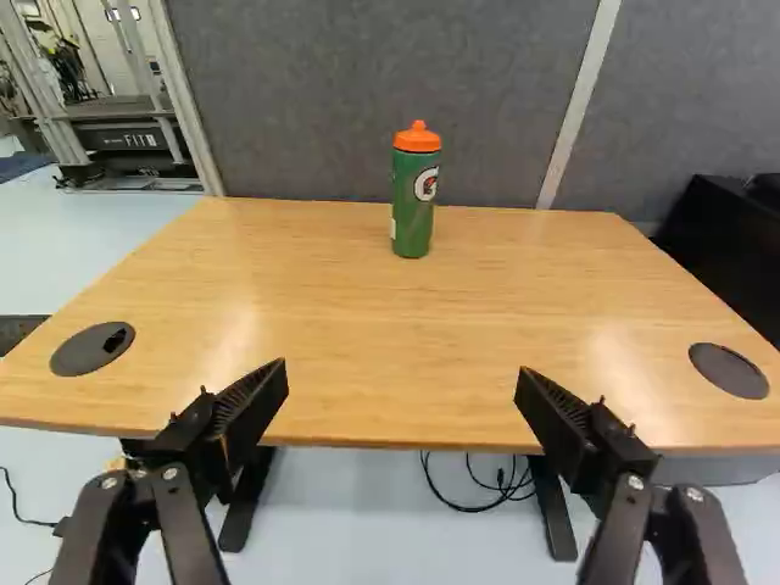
the green bottle width across (inches)	2.6
the green bottle range from camera (inches)	16.6
